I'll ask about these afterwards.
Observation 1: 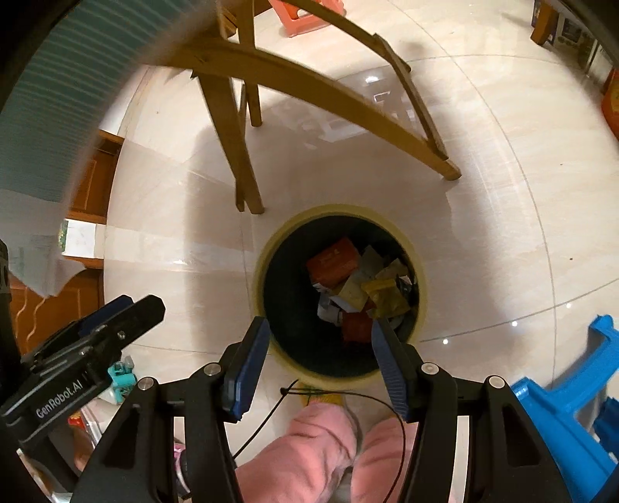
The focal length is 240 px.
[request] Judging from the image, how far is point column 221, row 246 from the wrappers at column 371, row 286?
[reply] 21 in
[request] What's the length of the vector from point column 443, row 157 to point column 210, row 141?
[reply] 34 in
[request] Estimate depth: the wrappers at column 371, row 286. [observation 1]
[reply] 14 in
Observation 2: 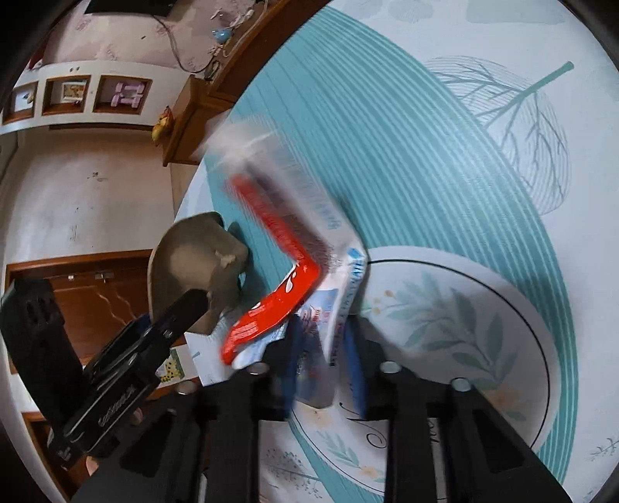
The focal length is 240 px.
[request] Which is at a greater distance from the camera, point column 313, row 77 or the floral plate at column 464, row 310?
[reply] point column 313, row 77
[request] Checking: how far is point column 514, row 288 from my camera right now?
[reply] 3 in
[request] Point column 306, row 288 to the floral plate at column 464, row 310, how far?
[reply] 3 in
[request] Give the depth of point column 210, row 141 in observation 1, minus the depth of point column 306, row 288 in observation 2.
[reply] 27 in
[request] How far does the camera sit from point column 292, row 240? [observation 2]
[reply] 4 in
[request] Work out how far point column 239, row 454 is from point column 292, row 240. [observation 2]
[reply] 4 in
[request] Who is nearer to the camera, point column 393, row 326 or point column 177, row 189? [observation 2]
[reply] point column 393, row 326
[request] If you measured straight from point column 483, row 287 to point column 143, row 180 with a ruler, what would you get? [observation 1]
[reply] 63 in
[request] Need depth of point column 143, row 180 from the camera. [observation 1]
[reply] 41 in
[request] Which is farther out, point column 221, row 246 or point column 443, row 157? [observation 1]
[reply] point column 221, row 246
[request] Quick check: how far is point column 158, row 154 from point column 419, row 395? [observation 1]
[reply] 58 in
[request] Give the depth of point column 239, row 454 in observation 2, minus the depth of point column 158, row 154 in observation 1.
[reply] -38 in
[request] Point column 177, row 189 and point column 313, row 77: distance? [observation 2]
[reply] 108 in
